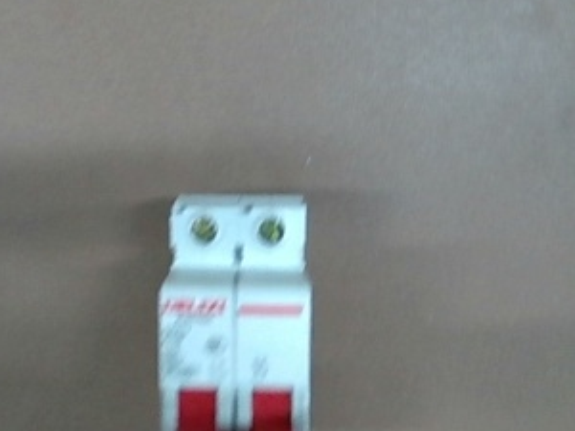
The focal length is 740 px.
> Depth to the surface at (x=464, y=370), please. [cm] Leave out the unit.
24.9
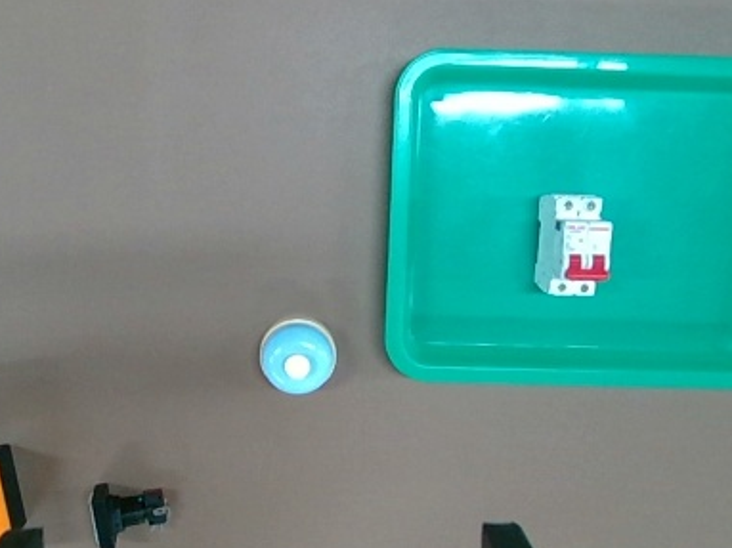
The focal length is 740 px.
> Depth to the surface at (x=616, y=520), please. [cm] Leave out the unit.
67.3
